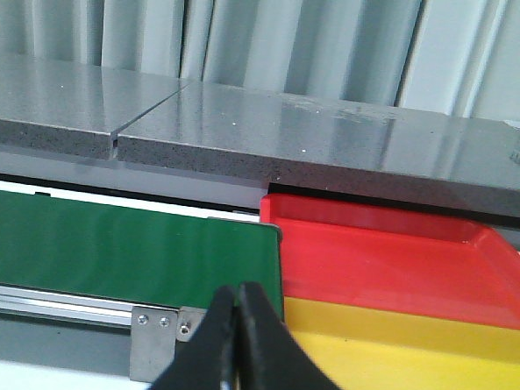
Prompt: Need the vertical delta between the gripper's pointing axis and the yellow tray seen at (415, 351) in end-effector coordinates. Reply in plain English.
Response: Viewed through the wrist-mounted camera, the yellow tray seen at (415, 351) is displaced vertically from the gripper's boresight by 19.6 cm down.

Prompt: lateral offset of the yellow tray seen at (415, 351) from the gripper fingers? Reply in plain English.
Response: The off-center distance of the yellow tray seen at (415, 351) from the gripper centerline is 15.7 cm to the right.

Prompt: Robot self-check: advance 50 cm in gripper direction; still short of the yellow tray seen at (415, 351)?
Response: No.

